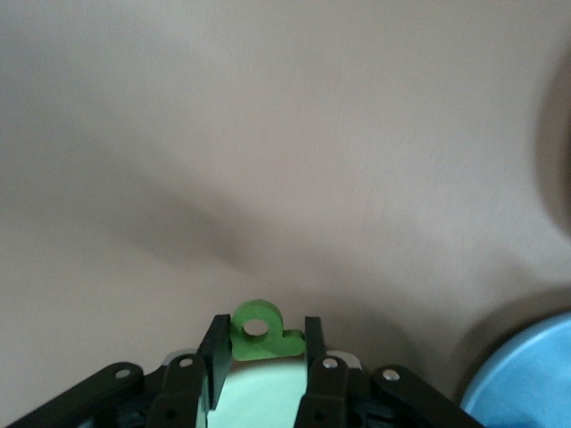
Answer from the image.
**Question:** How far does the camera sit from the spot at (111, 56)? Answer in m. Number only.
**Answer:** 0.201

**Question:** How far back from the lens is the spot at (282, 201)? Answer in m. Number only.
**Answer:** 0.224

**Question:** Estimate depth: the spot at (289, 242). Answer in m. Number only.
**Answer:** 0.231

**Question:** Report the depth value at the spot at (248, 195). Answer in m. Number only.
**Answer:** 0.223

**Question:** Depth to the spot at (26, 275), please. Answer in m. Number only.
**Answer:** 0.230

**Question:** Looking at this photo, what's the depth of the spot at (459, 185)? Answer in m. Number only.
**Answer:** 0.226

